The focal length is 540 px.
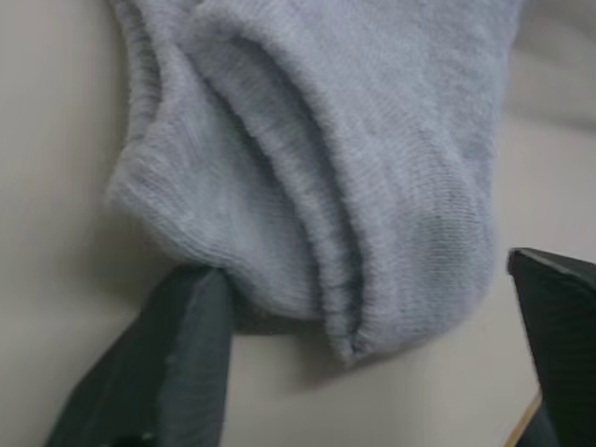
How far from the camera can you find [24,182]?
0.087 meters

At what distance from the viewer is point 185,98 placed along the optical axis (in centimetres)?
8.8

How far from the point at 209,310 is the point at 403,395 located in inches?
1.98

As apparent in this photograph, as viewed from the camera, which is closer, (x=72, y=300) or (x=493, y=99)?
(x=72, y=300)

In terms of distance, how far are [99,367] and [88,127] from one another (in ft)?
0.149

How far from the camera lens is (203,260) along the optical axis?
0.086 meters

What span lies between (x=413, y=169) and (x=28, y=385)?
0.076 metres

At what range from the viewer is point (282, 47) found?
8.9cm

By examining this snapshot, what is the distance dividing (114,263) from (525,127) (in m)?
0.127

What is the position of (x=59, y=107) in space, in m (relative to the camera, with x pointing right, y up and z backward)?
(-0.041, 0.020, -0.093)

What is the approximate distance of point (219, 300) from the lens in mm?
86

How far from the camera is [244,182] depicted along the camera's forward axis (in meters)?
0.093

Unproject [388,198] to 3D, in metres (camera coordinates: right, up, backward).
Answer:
(0.017, 0.005, -0.098)

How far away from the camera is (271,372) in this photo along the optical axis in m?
0.095

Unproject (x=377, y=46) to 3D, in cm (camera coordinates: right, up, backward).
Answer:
(1.8, 4.1, -12.3)

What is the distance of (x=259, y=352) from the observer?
0.095 m

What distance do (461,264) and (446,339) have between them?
18 mm

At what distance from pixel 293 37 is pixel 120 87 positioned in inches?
1.30

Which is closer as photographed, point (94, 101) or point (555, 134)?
point (94, 101)

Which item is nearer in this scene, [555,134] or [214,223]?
[214,223]

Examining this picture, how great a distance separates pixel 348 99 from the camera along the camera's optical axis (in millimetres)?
99
